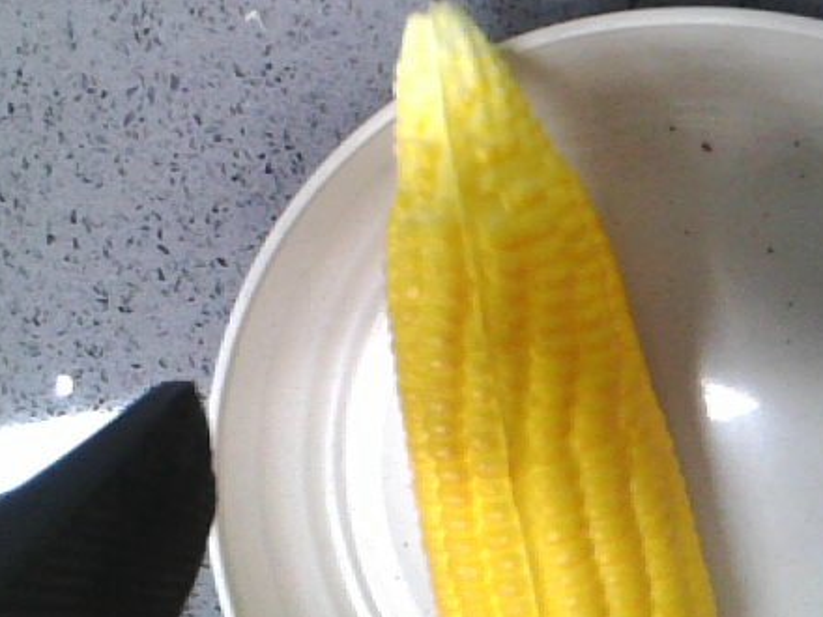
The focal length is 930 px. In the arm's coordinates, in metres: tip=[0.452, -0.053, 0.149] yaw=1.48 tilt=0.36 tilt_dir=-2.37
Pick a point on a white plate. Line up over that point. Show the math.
White plate: pixel (822, 199)
Where the gripper would land: (581, 352)
Gap right in the picture: about 0.038 m
Gap up in the picture: about 0.023 m
Picture right, in the arm's axes = (cos(yaw), sin(yaw)) = (cos(1.48), sin(1.48)) = (0.091, 0.996)
Picture up, in the arm's axes = (-sin(yaw), cos(yaw)) = (-0.996, 0.091)
Move = gap right * picture right + gap up * picture up = 0.038 * (0.091, 0.996) + 0.023 * (-0.996, 0.091) = (-0.019, 0.040) m
Target = tip + move = (0.452, -0.053) + (-0.019, 0.040) = (0.433, -0.013) m
Length of the move = sqrt((-0.019)^2 + 0.040^2) = 0.044 m
Lined up to begin with (within 0.02 m)? 0.044 >= 0.02, so no
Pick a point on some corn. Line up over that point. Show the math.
Corn: pixel (569, 569)
Where the gripper would land: (581, 352)
Gap right in the picture: about -0.001 m
Gap up in the picture: about -0.036 m
Picture right, in the arm's axes = (cos(yaw), sin(yaw)) = (cos(1.48), sin(1.48)) = (0.091, 0.996)
Picture up, in the arm's axes = (-sin(yaw), cos(yaw)) = (-0.996, 0.091)
Move = gap right * picture right + gap up * picture up = -0.001 * (0.091, 0.996) + (-0.036) * (-0.996, 0.091) = (0.036, -0.004) m
Target = tip + move = (0.452, -0.053) + (0.036, -0.004) = (0.488, -0.057) m
Length of the move = sqrt(0.036^2 + (-0.004)^2) = 0.036 m
Lined up to begin with (within 0.02 m)? 0.036 >= 0.02, so no
